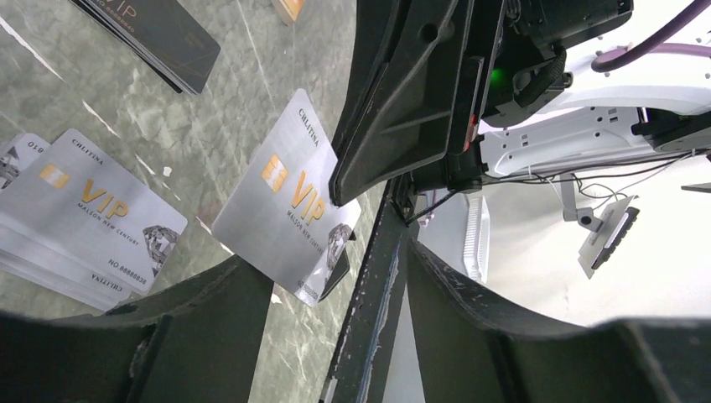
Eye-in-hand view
How far are the pincers' tips from the card at pixel (102, 220) (millimetres)? Reply in plain English.

Straight-line range from the fingertips to the card at pixel (102, 220): 144 mm.

